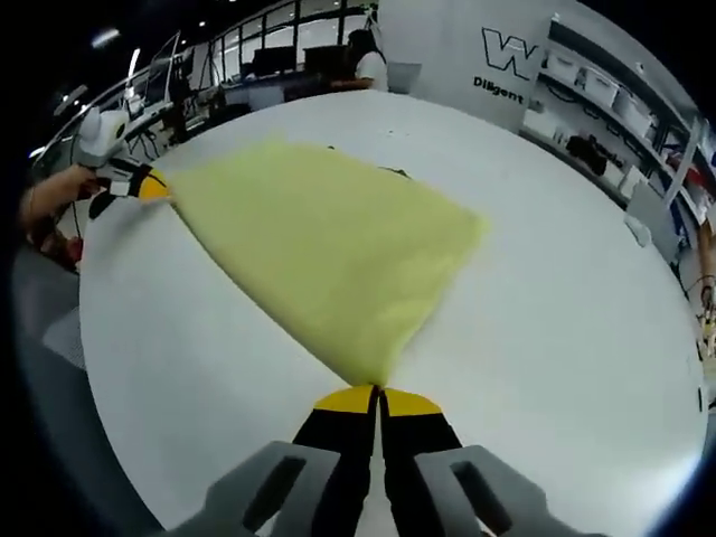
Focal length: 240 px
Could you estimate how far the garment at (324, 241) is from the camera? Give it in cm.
~18.9 centimetres
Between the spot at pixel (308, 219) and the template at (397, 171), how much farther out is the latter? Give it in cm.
~7.3 centimetres
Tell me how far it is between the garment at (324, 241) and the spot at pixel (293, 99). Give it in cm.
~221.0 centimetres
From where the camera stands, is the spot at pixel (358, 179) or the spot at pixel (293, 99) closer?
the spot at pixel (358, 179)
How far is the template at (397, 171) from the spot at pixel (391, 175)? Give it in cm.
~2.0 centimetres
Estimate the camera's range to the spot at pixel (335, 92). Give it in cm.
~155.2 centimetres
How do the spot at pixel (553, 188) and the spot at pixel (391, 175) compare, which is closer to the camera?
the spot at pixel (391, 175)
